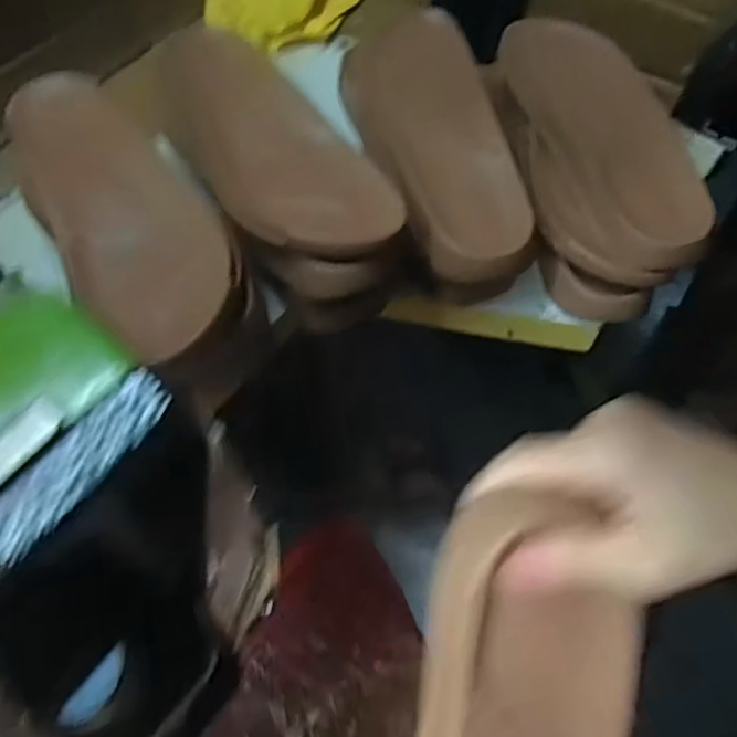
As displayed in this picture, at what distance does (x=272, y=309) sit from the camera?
530mm

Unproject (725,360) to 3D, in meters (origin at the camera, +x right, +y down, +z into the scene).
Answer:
(0.445, -0.010, 0.841)

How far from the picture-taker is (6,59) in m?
0.580

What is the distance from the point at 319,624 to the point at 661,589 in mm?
798

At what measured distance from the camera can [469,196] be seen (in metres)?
0.493

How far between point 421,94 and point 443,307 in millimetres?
171

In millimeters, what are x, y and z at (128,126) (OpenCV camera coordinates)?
(-177, -179, 487)

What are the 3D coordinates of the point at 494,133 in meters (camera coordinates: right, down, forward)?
(0.096, -0.180, 0.507)

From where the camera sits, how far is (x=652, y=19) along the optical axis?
1.912 ft

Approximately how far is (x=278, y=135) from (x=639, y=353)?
1018mm

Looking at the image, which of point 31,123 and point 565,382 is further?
point 565,382

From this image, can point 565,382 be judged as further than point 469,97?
Yes

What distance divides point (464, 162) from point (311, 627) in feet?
2.425

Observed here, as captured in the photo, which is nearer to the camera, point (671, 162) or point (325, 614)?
point (671, 162)

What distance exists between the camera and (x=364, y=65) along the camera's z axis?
57.4 centimetres

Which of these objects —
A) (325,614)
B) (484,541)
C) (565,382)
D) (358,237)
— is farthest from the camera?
(565,382)

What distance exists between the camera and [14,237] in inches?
22.10

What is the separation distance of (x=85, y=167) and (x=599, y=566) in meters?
0.414

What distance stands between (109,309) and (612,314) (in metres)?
0.356

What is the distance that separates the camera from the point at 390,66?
0.552 meters

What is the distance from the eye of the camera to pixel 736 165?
144.4cm

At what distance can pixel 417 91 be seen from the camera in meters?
0.530

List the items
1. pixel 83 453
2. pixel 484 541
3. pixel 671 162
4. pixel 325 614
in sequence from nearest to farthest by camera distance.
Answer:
1. pixel 83 453
2. pixel 484 541
3. pixel 671 162
4. pixel 325 614
